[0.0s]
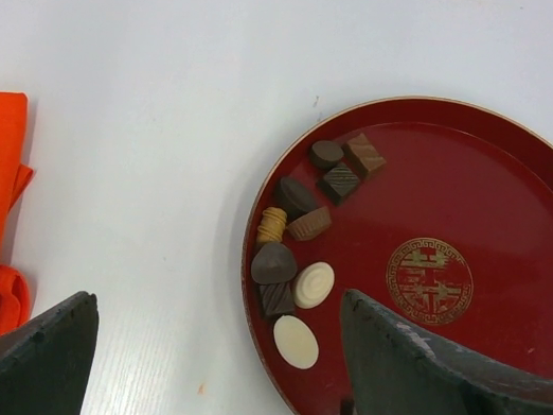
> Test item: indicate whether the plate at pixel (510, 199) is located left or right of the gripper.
right
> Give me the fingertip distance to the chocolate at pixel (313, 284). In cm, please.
about 20.7 cm
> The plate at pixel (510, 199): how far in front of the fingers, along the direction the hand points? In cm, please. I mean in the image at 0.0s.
about 18.9 cm
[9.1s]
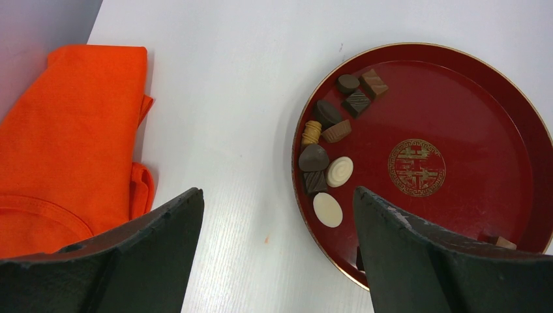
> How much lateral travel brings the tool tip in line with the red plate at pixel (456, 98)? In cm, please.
22.7 cm right
